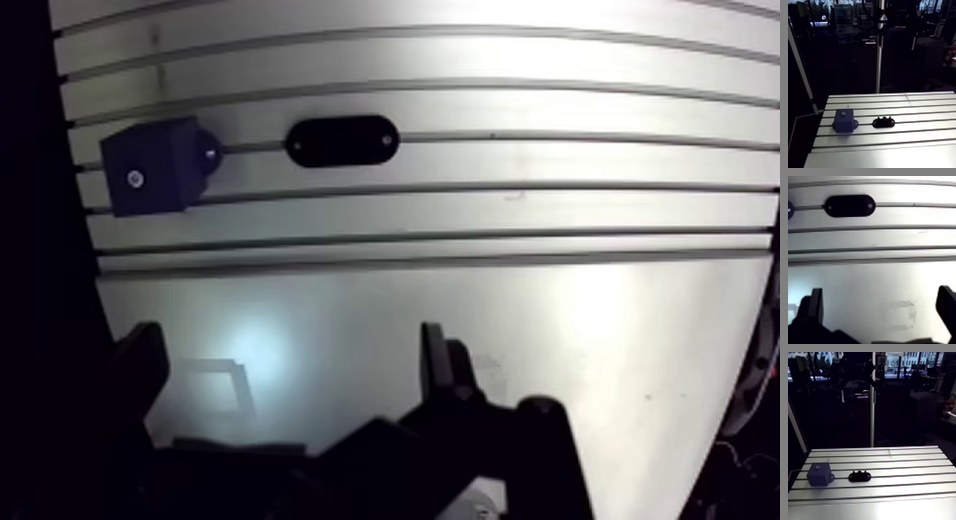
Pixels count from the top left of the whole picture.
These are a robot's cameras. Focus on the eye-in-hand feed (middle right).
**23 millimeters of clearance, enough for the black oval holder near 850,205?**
Nope.

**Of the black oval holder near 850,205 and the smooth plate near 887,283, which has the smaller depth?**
The black oval holder.

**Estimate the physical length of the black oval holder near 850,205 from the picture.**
111 millimeters.

